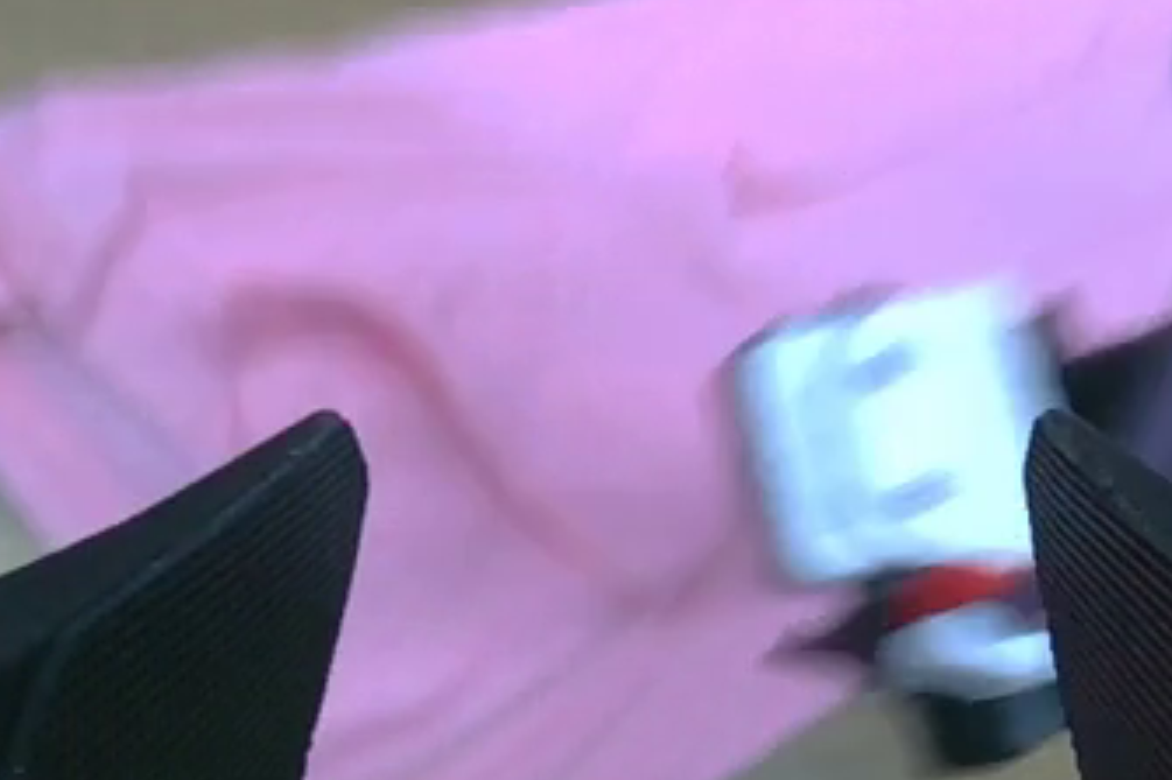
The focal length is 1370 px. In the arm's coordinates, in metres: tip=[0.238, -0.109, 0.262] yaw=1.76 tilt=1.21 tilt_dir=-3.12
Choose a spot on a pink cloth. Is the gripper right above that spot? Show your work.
Pink cloth: at (498, 239)
Where the gripper would land: (339, 597)
Offset right in the image ≈ 0.040 m
Offset up in the image ≈ 0.110 m
Image right, in the arm's axes = (cos(yaw), sin(yaw)) = (cos(1.76), sin(1.76)) = (-0.188, 0.982)
Image up, in the arm's axes = (-sin(yaw), cos(yaw)) = (-0.982, -0.188)
Move = offset right × image right + offset up × image up = 0.040 × (-0.188, 0.982) + 0.110 × (-0.982, -0.188) = (-0.116, 0.019) m
Target = tip + move = (0.238, -0.109) + (-0.116, 0.019) = (0.122, -0.090) m
Distance to move = √((-0.116)² + 0.019²) = 0.118 m
Lined up (within 0.02 m)? 0.118 ≥ 0.02, so no
